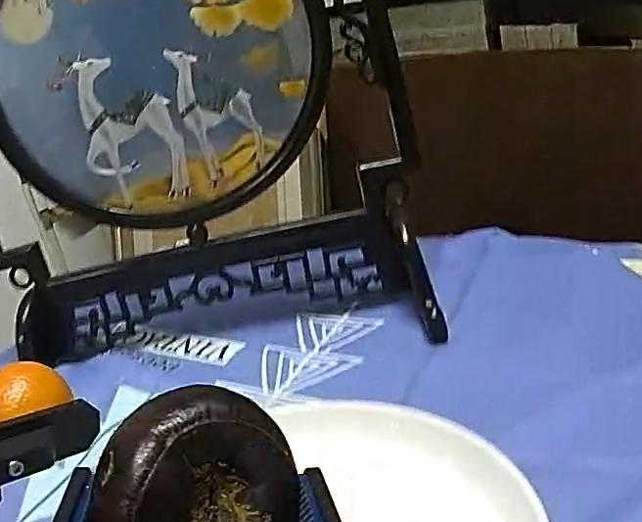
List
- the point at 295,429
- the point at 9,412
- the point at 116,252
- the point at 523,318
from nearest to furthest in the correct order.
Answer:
the point at 9,412, the point at 295,429, the point at 523,318, the point at 116,252

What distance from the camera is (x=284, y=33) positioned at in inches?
18.28

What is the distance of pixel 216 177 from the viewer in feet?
1.656

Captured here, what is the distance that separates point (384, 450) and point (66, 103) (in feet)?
1.236

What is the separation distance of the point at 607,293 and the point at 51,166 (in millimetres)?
504

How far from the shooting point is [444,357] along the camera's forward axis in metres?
0.465

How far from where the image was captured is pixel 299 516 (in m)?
0.108

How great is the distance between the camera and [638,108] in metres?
0.964

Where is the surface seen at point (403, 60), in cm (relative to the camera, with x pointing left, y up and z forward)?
(-17.8, 40.5, 117.4)

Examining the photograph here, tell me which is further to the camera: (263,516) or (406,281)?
(406,281)

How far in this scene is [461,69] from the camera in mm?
1120

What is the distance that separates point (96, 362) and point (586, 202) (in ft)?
3.034

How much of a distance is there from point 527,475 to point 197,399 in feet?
0.947

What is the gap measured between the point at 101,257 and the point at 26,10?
127.2 centimetres

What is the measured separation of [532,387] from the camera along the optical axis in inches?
15.98

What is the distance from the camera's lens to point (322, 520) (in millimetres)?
97

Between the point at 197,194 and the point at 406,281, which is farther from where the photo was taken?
the point at 406,281

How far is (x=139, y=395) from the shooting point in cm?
48.0

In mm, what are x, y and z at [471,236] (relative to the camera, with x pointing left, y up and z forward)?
(-165, 29, 649)

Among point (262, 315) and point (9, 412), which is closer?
point (9, 412)

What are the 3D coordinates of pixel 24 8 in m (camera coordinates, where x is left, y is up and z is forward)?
(0.239, 0.224, 0.438)

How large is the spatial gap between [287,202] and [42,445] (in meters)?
1.188

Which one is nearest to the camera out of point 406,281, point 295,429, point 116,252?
point 295,429
